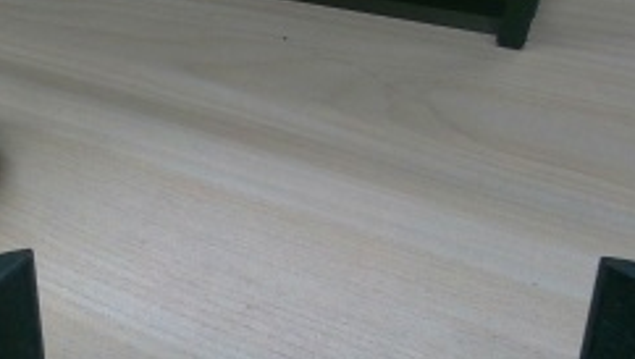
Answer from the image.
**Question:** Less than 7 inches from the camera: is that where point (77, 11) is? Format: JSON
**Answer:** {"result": false}

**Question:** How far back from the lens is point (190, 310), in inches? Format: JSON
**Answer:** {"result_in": 8}

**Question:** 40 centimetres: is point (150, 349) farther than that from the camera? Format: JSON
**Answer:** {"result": false}

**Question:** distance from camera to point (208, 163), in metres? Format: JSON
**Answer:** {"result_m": 0.26}

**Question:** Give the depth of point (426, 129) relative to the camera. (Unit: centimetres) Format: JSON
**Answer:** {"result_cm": 28}

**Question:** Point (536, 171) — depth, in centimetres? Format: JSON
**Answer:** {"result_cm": 26}

